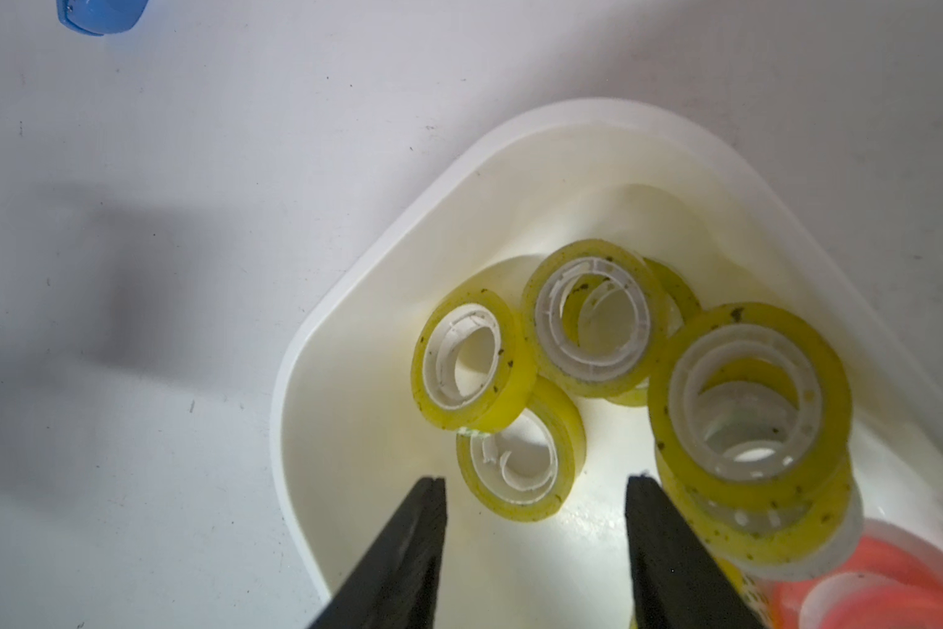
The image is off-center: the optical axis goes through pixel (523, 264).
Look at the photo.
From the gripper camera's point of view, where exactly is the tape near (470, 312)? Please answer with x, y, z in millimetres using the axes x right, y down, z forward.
[-24, 19, 165]

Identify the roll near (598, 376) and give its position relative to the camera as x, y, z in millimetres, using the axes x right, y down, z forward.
[21, 34, 130]

